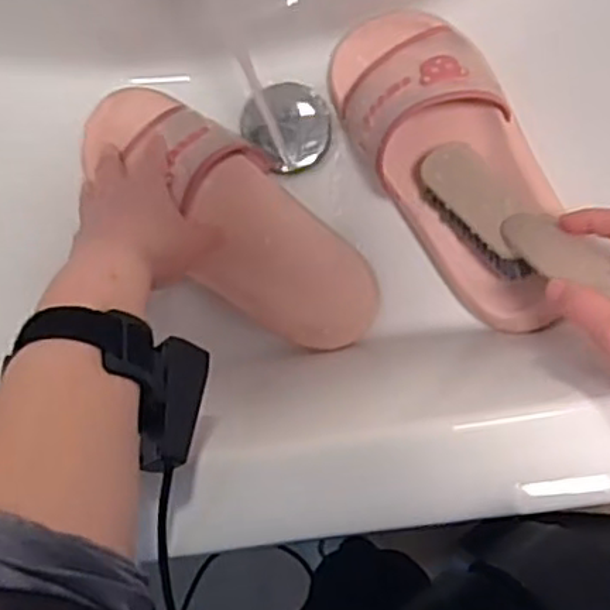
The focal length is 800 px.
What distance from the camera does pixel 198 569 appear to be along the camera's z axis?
0.79m

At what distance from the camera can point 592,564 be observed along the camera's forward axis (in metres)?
0.30

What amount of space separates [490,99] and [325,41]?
0.17 meters

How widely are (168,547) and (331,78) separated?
384 mm

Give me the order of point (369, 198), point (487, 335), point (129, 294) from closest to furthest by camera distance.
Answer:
point (129, 294) → point (487, 335) → point (369, 198)

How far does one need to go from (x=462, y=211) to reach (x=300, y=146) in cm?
17.6

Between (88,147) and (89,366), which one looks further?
(88,147)

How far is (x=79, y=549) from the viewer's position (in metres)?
0.29

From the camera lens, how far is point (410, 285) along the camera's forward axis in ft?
1.93

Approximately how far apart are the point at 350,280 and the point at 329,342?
4.8cm

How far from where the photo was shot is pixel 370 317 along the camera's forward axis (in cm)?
58.3

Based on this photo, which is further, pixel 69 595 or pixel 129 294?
pixel 129 294

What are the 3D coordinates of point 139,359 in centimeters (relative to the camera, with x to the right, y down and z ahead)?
(-8.1, 2.7, 38.6)

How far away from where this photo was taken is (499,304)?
533 millimetres

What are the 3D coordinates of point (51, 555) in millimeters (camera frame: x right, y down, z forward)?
(-92, 91, 284)

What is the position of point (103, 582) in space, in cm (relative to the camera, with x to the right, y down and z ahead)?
(-7.5, 10.3, 29.1)

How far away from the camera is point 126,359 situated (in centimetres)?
37.9

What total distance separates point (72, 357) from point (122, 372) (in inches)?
1.01

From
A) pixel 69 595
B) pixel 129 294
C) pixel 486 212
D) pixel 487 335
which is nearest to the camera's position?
pixel 69 595

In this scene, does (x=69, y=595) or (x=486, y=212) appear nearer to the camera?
(x=69, y=595)

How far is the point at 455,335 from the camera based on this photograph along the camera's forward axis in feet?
1.88

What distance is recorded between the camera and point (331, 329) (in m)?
0.58
